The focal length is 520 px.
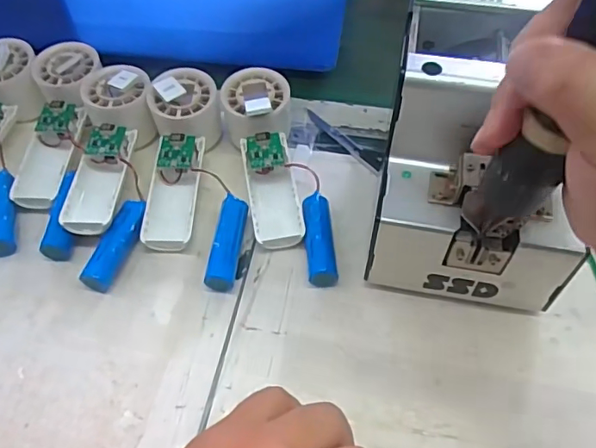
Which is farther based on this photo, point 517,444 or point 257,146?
point 257,146

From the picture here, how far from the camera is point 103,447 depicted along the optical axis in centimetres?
31.3

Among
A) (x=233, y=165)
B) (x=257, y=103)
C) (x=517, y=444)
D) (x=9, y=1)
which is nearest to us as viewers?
(x=517, y=444)

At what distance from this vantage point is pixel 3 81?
44.8cm

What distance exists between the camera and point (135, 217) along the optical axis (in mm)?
397

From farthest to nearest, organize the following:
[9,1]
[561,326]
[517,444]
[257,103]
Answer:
[9,1]
[257,103]
[561,326]
[517,444]

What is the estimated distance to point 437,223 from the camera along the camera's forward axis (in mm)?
319

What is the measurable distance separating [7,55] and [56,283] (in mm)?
213

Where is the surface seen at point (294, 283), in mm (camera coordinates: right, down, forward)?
(-3, 44, 384)

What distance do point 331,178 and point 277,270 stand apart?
0.341 feet

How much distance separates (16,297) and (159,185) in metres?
0.131

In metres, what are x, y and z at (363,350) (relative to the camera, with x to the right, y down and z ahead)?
(0.045, 0.085, 0.352)

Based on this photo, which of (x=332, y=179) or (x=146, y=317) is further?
(x=332, y=179)

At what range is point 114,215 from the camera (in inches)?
15.39

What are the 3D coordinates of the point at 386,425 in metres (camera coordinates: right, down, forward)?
(0.055, 0.125, 0.323)

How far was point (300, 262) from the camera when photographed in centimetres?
39.4

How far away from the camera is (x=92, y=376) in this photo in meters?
0.341

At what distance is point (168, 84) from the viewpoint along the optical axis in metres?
0.426

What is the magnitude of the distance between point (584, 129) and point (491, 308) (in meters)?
0.214

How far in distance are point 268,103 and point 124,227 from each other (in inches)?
5.77

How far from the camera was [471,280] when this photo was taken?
1.150ft

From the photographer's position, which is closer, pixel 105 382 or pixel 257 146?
pixel 105 382

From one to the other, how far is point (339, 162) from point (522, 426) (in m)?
0.247
